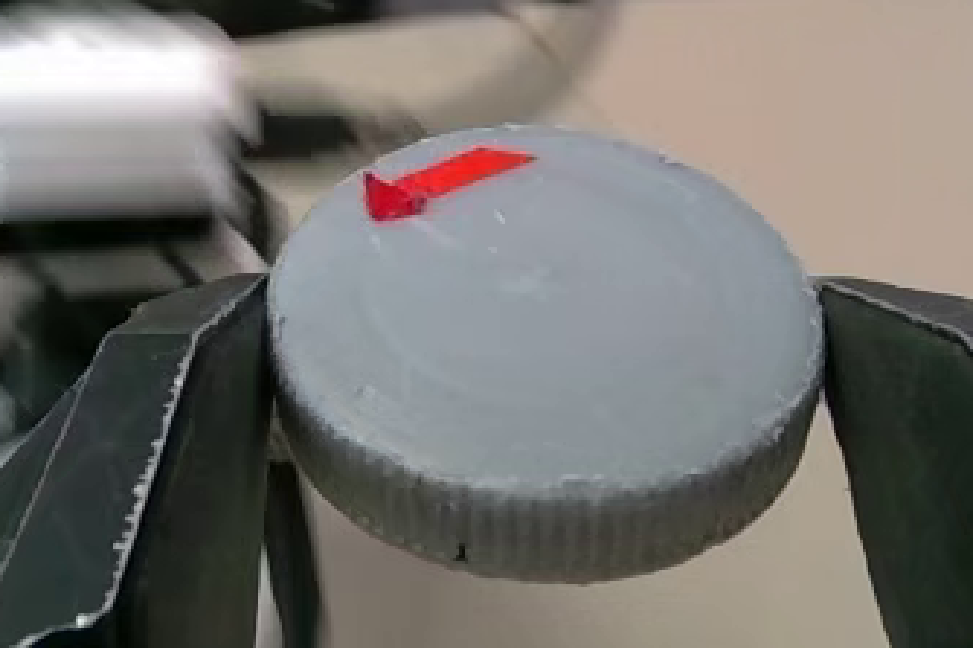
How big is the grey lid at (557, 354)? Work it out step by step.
Physical size ≈ 4.4 cm
Endpoints: (277, 354), (820, 354)
Size in pixels = 820 − 277 = 543 px
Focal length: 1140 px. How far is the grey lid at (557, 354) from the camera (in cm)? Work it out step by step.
Depth = focal length × physical size ÷ size in pixels = 1140 × 4.4 ÷ 543 = 9.2 cm
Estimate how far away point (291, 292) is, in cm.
9.9
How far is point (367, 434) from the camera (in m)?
0.09
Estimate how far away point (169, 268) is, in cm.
23.4
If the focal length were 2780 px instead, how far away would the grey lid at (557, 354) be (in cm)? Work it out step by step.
Depth = focal length × physical size ÷ size in pixels = 2780 × 4.4 ÷ 543 = 22.5 cm
